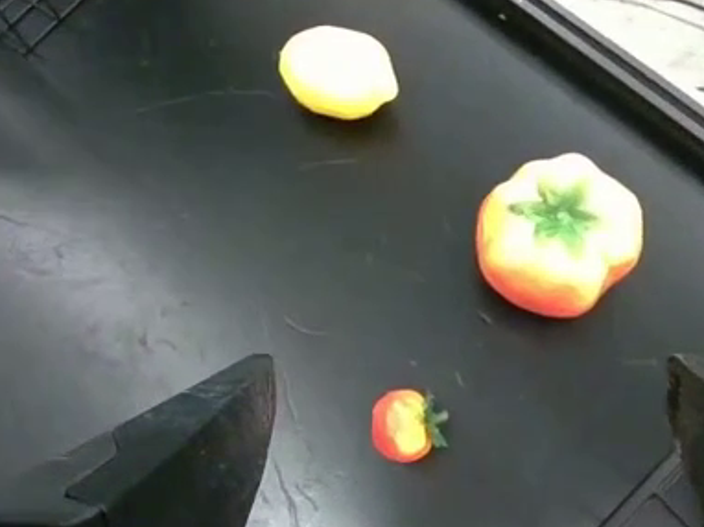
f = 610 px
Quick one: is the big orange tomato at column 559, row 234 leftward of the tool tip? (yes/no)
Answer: no
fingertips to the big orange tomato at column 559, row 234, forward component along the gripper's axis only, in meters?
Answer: around 0.173 m
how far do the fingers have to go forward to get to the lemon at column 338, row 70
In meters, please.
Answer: around 0.260 m
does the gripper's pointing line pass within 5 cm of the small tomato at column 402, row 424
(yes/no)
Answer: no
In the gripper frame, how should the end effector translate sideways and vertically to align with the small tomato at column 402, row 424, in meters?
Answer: left by 0.023 m, then down by 0.103 m
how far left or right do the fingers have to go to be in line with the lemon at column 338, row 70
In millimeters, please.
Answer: left by 62 mm
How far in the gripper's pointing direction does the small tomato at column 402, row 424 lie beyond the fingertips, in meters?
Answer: around 0.146 m
